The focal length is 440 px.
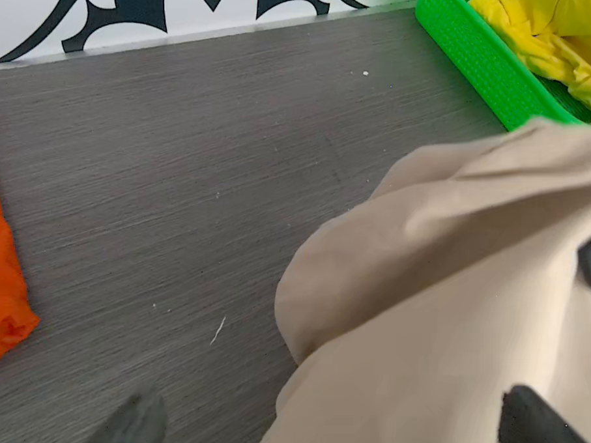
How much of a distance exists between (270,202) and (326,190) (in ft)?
0.21

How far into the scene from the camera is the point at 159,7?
528 mm

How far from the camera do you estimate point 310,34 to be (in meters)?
0.58

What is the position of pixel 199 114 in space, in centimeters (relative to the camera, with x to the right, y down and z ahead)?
(-10.5, -11.4, 48.8)

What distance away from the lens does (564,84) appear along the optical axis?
0.60 meters

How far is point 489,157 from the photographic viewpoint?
0.531 ft

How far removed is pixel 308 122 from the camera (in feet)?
1.66

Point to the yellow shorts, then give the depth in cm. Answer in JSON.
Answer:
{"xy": [587, 34], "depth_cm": 53.3}

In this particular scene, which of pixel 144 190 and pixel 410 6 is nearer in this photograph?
pixel 144 190

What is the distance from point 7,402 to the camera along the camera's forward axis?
342 millimetres

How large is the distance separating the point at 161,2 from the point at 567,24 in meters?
0.54

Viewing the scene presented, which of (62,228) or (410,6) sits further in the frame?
(410,6)

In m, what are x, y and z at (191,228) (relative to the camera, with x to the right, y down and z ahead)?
(-0.095, 0.003, 0.422)

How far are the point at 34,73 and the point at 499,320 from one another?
51.4 cm

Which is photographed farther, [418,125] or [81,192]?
[418,125]

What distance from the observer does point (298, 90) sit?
529 mm

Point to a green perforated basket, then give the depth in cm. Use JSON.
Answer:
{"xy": [466, 27], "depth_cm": 53.8}

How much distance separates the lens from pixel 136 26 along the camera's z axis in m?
0.54

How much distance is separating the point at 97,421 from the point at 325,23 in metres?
0.51
